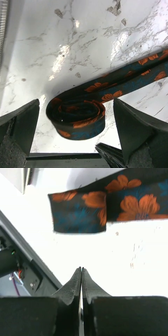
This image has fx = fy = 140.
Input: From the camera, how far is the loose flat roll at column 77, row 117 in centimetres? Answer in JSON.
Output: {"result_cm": 18.5}
